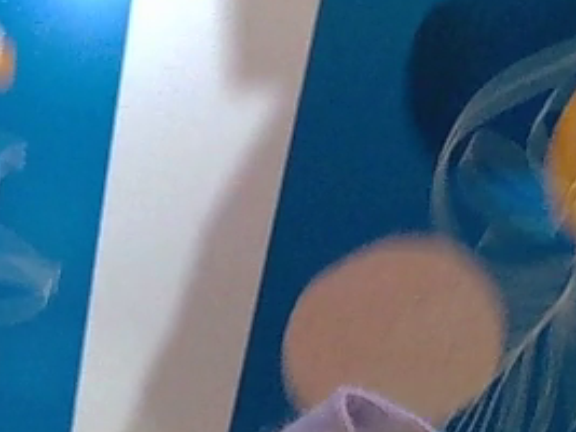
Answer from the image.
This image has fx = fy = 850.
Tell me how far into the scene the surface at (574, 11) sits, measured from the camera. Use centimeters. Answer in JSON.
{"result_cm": 59.1}
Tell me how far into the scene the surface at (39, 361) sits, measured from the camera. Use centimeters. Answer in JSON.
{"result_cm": 63.9}
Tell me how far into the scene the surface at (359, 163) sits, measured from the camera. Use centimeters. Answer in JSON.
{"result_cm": 61.1}
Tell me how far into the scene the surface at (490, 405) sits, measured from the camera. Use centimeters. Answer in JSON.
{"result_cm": 69.7}
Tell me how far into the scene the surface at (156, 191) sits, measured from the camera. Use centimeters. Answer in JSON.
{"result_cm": 60.2}
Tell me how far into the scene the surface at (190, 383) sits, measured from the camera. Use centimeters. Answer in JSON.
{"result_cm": 66.1}
